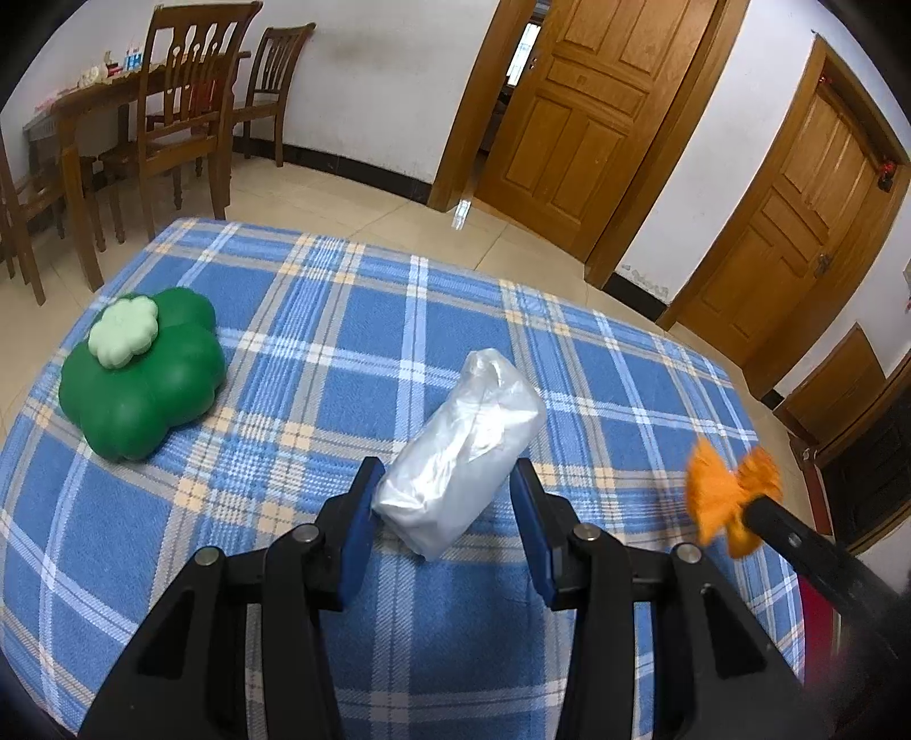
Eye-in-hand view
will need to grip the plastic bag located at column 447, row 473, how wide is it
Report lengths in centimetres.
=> 2.9 cm
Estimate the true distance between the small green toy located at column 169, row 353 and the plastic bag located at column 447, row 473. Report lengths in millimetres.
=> 122 mm
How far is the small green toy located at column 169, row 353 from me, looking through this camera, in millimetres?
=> 110 mm
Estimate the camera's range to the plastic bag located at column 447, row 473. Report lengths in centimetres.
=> 9.8 cm
